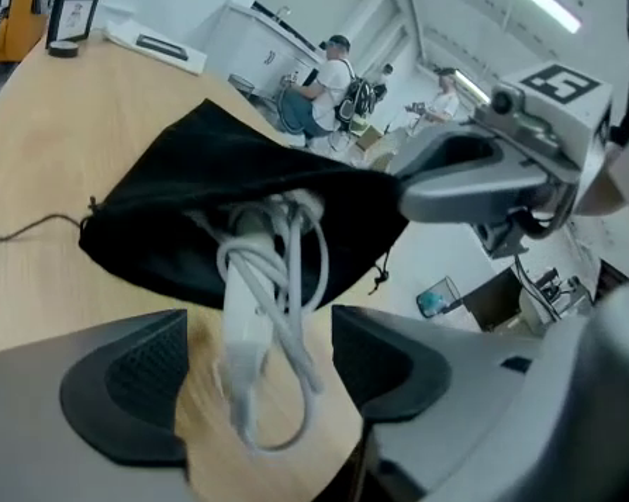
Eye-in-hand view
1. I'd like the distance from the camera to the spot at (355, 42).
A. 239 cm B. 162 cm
A.
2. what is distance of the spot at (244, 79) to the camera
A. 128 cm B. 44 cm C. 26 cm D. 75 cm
A.
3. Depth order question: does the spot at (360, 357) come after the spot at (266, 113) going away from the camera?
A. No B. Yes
A.
